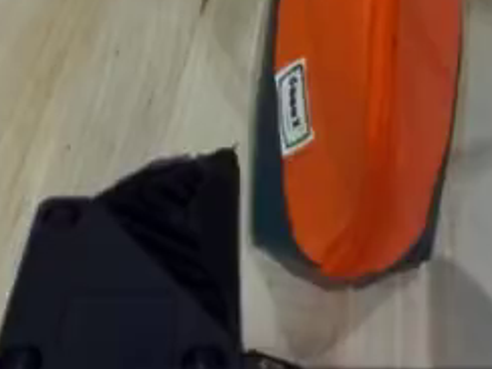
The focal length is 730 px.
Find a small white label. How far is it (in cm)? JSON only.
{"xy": [291, 77], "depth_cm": 29.8}
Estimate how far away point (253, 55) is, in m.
0.360
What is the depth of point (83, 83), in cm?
34.6
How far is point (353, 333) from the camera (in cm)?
29.9
